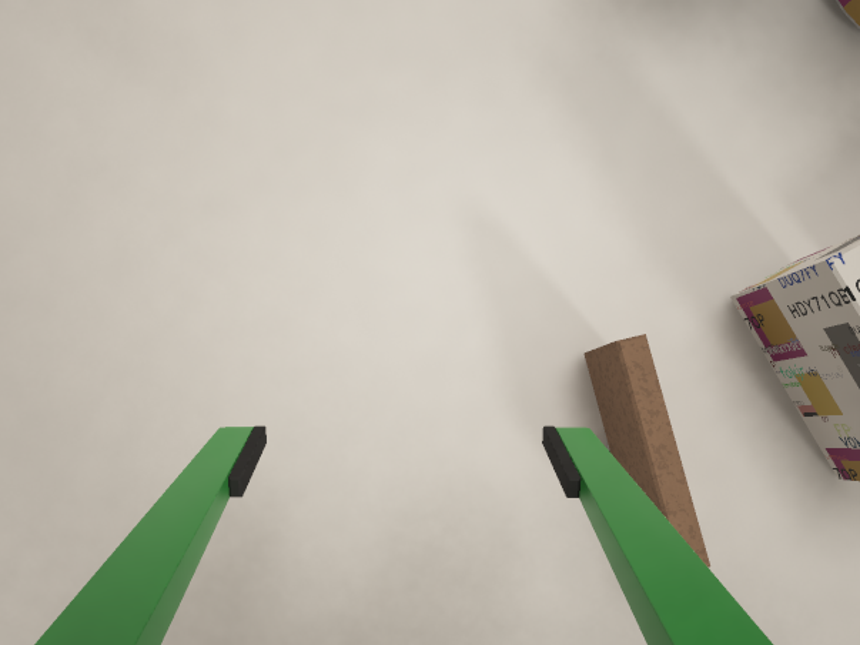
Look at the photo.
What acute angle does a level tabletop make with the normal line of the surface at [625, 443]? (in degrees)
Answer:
0°
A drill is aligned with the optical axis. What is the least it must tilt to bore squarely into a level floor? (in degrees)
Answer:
10°
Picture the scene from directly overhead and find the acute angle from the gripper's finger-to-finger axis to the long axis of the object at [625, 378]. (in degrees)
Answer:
76°
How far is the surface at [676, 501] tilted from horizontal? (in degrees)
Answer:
0°
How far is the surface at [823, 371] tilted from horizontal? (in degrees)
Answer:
90°
